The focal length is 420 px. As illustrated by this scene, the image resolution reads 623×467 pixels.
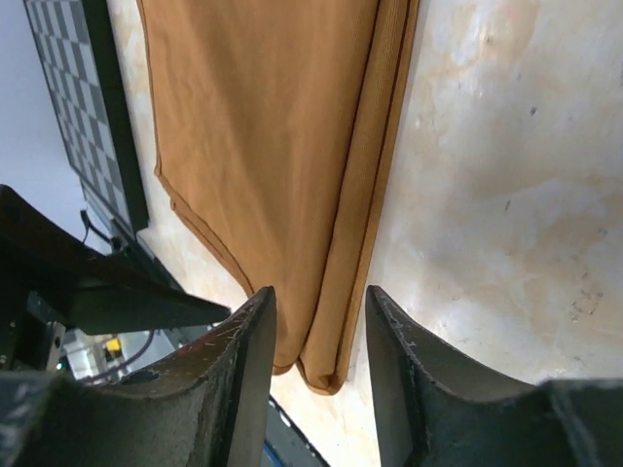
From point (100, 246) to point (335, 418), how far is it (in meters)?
0.56

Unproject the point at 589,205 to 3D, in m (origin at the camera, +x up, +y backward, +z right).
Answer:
(0.007, -0.109, 0.075)

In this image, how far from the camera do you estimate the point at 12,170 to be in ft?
2.25

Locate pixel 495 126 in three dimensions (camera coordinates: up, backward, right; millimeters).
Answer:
(32, -124, 56)

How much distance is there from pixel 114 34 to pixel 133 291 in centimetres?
29.3

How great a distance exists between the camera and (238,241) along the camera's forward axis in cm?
29.8

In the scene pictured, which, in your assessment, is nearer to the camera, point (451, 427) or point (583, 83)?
point (451, 427)

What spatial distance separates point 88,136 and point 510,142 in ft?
1.67

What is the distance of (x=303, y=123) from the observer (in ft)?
0.62

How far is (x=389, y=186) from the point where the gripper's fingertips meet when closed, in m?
0.05

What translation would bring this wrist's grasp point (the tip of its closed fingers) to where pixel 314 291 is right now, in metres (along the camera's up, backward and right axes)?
(-0.008, -0.069, -0.002)

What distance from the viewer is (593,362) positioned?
0.393 feet

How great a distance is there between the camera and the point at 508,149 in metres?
0.12

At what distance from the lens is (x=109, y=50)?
1.280ft

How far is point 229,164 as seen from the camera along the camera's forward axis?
0.28 meters

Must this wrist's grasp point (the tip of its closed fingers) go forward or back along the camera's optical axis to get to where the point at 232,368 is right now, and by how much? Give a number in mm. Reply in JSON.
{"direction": "back", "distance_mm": 68}

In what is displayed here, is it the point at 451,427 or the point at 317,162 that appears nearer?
the point at 451,427

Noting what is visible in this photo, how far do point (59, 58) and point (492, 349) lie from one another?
55.9 centimetres

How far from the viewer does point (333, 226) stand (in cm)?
19.6

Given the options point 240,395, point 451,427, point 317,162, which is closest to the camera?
point 451,427

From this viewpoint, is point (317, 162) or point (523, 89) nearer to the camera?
point (523, 89)

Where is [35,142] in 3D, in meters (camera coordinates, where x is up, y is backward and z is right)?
(0.145, -0.686, -0.438)

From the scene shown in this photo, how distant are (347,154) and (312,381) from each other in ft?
0.43

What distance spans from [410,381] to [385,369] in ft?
0.09

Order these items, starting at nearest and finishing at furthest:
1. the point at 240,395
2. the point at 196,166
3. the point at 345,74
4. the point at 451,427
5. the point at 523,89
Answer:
the point at 451,427 < the point at 240,395 < the point at 523,89 < the point at 345,74 < the point at 196,166

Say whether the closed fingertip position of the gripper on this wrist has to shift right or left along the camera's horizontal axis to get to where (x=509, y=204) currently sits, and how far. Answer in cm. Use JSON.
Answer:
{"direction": "right", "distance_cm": 5.8}

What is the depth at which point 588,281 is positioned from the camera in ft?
0.38
